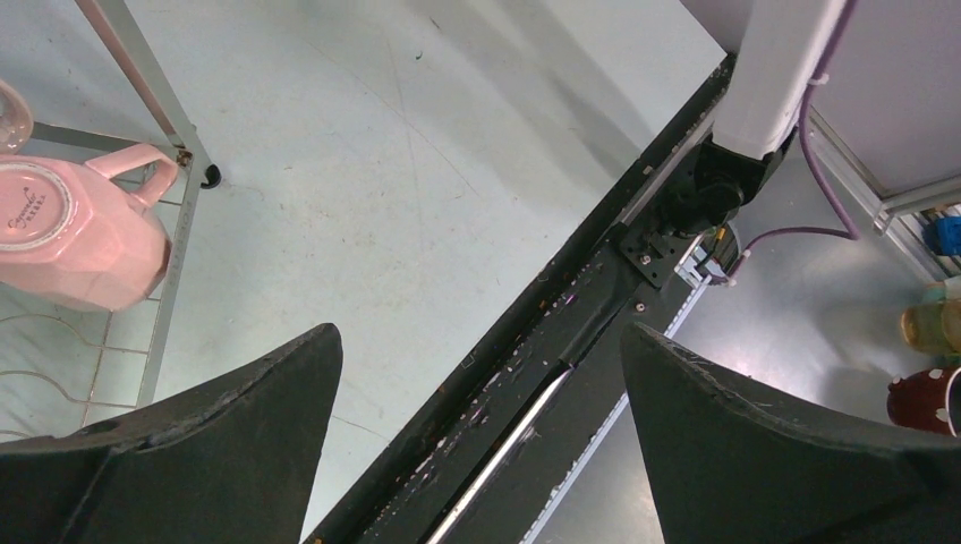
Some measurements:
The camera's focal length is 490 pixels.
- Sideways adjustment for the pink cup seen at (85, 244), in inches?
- 8.4 inches to the left.
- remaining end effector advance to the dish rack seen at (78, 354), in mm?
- 109 millimeters.
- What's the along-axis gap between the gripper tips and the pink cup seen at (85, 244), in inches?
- 3.8 inches.
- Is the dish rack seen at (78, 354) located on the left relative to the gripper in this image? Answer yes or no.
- Yes.
